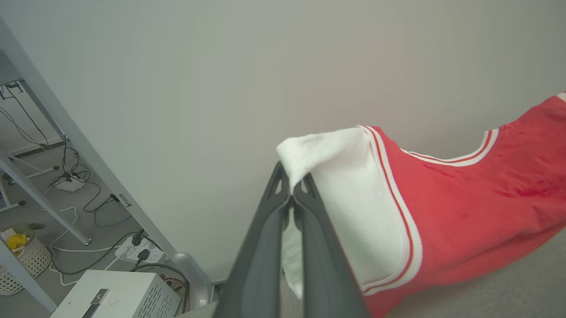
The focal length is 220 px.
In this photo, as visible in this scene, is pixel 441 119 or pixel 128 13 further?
pixel 441 119

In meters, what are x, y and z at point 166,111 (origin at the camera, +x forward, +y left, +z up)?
(0.334, 0.180, 0.063)

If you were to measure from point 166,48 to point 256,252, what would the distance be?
1.063 ft

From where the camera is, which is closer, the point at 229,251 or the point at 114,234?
the point at 229,251

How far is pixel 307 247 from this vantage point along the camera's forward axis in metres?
0.07

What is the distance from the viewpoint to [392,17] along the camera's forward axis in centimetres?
31.3

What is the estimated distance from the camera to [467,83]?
1.274 feet

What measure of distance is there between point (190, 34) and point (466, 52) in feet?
1.46

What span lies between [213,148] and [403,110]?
352 mm

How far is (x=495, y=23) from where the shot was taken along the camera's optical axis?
33.8cm

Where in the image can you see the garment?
[464,212]

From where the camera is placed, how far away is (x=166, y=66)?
0.992ft

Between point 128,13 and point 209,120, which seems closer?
point 128,13

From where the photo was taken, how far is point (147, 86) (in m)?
0.31

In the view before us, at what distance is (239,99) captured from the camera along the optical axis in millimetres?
342

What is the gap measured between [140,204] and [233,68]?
0.33 m

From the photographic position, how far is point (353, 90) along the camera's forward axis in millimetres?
363

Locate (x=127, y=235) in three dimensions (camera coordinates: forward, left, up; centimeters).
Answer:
(94.5, 69.4, -37.5)
